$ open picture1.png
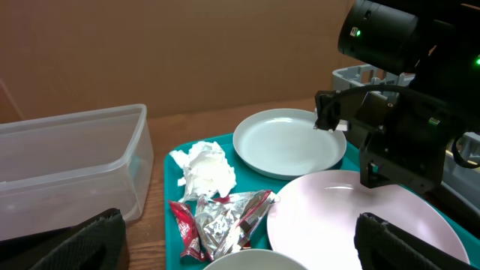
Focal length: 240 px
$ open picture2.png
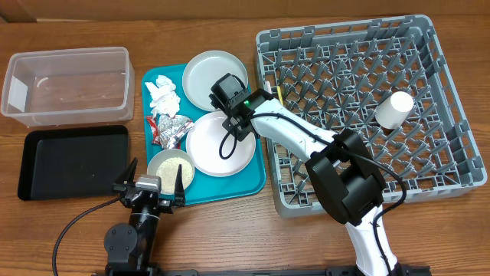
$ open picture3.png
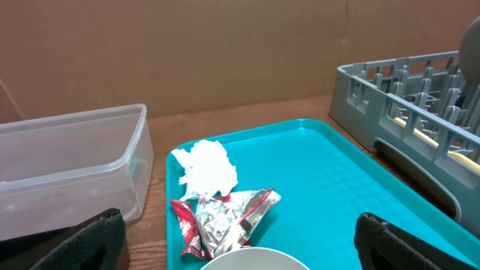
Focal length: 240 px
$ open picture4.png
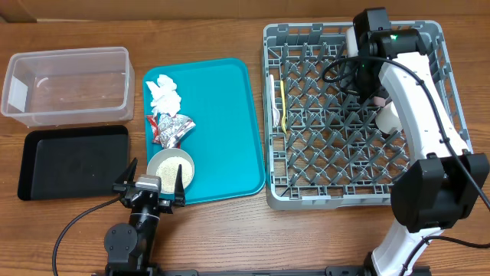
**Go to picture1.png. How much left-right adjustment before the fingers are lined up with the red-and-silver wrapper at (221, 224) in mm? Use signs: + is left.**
21

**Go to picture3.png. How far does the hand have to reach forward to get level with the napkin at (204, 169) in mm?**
206

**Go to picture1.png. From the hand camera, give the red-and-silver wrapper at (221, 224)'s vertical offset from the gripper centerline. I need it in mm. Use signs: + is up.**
-132

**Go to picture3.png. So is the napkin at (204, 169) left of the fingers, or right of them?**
left

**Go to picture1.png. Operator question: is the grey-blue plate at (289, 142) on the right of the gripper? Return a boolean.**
true

